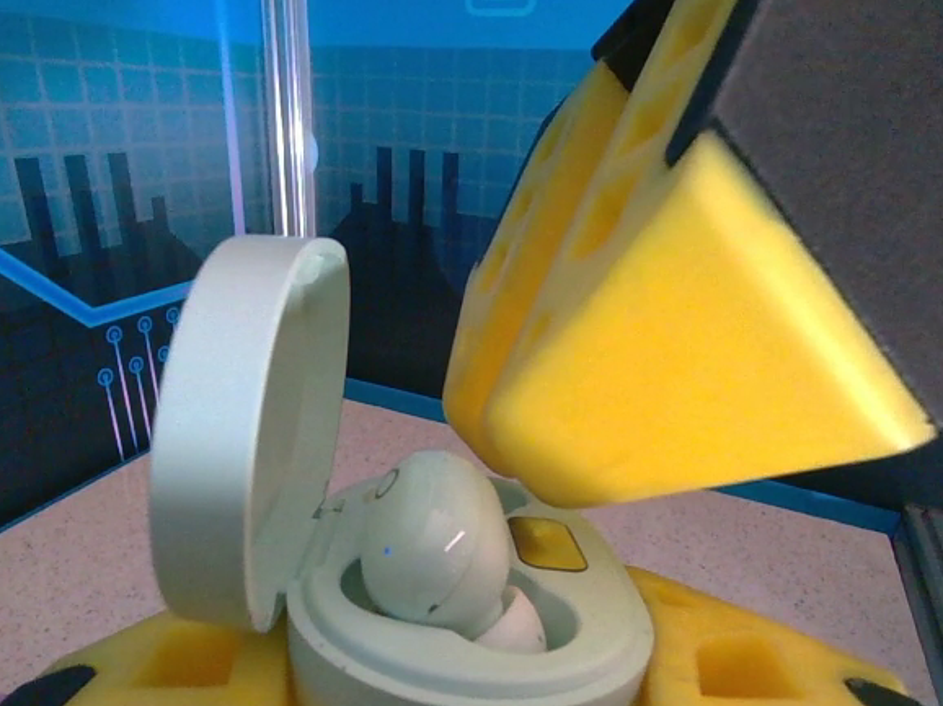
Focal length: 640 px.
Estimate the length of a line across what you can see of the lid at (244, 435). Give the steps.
Real size ≈ 3.5 cm
Endpoints: (214, 621), (278, 237)
Apparent size = sqrt((278 - 214)^2 + (621 - 237)^2) = 389 px
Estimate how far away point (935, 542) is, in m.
0.568
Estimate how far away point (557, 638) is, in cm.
6.2
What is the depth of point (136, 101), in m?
0.597
